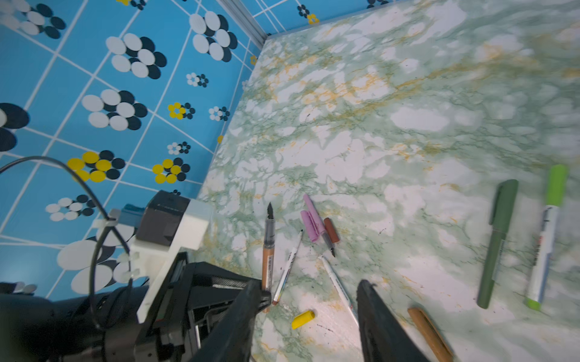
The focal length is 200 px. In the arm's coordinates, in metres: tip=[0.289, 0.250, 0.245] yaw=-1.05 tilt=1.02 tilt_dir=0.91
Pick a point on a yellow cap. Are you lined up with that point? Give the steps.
Yellow cap: pixel (307, 315)
Spot straight below the gripper: (395, 280)
Offset right in the image ≈ -0.139 m
Offset up in the image ≈ -0.047 m
Image right, in the arm's axes = (cos(yaw), sin(yaw)) = (cos(-1.05), sin(-1.05)) = (0.498, -0.867)
Image up, in the arm's axes = (-sin(yaw), cos(yaw)) = (0.867, 0.498)
Move = offset right × image right + offset up × image up = -0.139 × (0.498, -0.867) + (-0.047) × (0.867, 0.498) = (-0.110, 0.097) m
New position = tip + move = (0.289, 0.250) + (-0.110, 0.097) = (0.179, 0.347) m
Length of the move = √((-0.110)² + 0.097²) = 0.147 m
Lined up (within 0.02 m)? 0.147 ≥ 0.02, so no
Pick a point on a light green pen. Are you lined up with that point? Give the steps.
Light green pen: pixel (536, 283)
Spot straight below the gripper: (395, 280)
Offset right in the image ≈ 0.136 m
Offset up in the image ≈ -0.003 m
Image right, in the arm's axes = (cos(yaw), sin(yaw)) = (cos(-1.05), sin(-1.05)) = (0.498, -0.867)
Image up, in the arm's axes = (-sin(yaw), cos(yaw)) = (0.867, 0.498)
Move = offset right × image right + offset up × image up = 0.136 × (0.498, -0.867) + (-0.003) × (0.867, 0.498) = (0.065, -0.119) m
New position = tip + move = (0.289, 0.250) + (0.065, -0.119) = (0.354, 0.131) m
Length of the move = √(0.065² + (-0.119)²) = 0.136 m
Lined up (within 0.02 m)? 0.136 ≥ 0.02, so no
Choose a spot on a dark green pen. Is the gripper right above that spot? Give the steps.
Dark green pen: pixel (506, 191)
Spot straight below the gripper: (395, 280)
Offset right in the image ≈ 0.141 m
Offset up in the image ≈ 0.086 m
Image right, in the arm's axes = (cos(yaw), sin(yaw)) = (cos(-1.05), sin(-1.05)) = (0.498, -0.867)
Image up, in the arm's axes = (-sin(yaw), cos(yaw)) = (0.867, 0.498)
Move = offset right × image right + offset up × image up = 0.141 × (0.498, -0.867) + 0.086 × (0.867, 0.498) = (0.145, -0.079) m
New position = tip + move = (0.289, 0.250) + (0.145, -0.079) = (0.434, 0.171) m
Length of the move = √(0.145² + (-0.079)²) = 0.165 m
Lined up (within 0.02 m)? 0.165 ≥ 0.02, so no
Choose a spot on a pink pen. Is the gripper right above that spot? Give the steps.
Pink pen: pixel (319, 228)
Spot straight below the gripper: (395, 280)
Offset right in the image ≈ -0.107 m
Offset up in the image ≈ 0.077 m
Image right, in the arm's axes = (cos(yaw), sin(yaw)) = (cos(-1.05), sin(-1.05)) = (0.498, -0.867)
Image up, in the arm's axes = (-sin(yaw), cos(yaw)) = (0.867, 0.498)
Move = offset right × image right + offset up × image up = -0.107 × (0.498, -0.867) + 0.077 × (0.867, 0.498) = (0.013, 0.131) m
New position = tip + move = (0.289, 0.250) + (0.013, 0.131) = (0.302, 0.381) m
Length of the move = √(0.013² + 0.131²) = 0.132 m
Lined up (within 0.02 m)? 0.132 ≥ 0.02, so no
